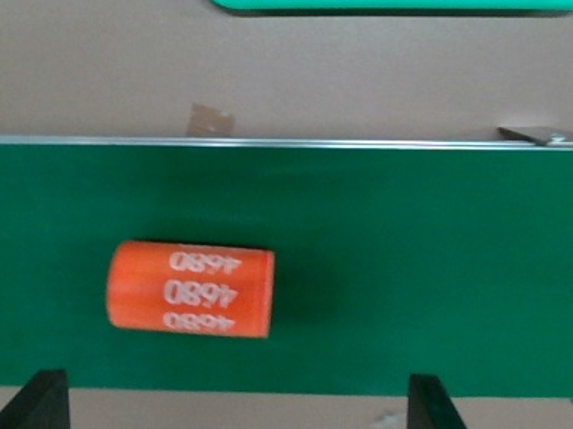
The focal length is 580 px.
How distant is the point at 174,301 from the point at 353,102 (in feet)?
0.567

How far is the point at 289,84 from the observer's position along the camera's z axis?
0.368 m

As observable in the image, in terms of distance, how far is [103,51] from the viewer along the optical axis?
0.365 meters

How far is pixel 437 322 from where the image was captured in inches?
13.15

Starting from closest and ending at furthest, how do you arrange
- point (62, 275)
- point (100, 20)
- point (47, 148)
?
point (47, 148)
point (62, 275)
point (100, 20)

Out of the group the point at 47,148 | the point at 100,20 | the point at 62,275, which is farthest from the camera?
the point at 100,20

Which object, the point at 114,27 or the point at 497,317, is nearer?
the point at 497,317

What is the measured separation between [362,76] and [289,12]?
0.201ft

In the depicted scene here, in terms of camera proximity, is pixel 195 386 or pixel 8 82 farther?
pixel 8 82

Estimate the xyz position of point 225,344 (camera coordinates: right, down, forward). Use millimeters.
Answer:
(-36, 75, 340)

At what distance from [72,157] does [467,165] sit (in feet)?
0.700

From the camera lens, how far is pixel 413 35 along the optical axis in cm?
35.7

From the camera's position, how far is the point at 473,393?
0.345 metres

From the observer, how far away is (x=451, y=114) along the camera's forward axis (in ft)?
1.215

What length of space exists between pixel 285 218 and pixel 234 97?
0.099 meters

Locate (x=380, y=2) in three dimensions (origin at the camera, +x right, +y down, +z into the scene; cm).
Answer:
(5.5, -12.4, 32.9)

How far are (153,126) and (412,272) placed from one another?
7.44 inches

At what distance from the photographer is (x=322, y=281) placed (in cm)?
32.9

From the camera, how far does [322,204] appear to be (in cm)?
31.7

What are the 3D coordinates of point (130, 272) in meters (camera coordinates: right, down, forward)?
(-0.077, 0.029, 0.289)

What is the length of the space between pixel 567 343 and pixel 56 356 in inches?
11.74

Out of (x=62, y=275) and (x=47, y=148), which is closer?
(x=47, y=148)

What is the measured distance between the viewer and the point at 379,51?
1.183ft
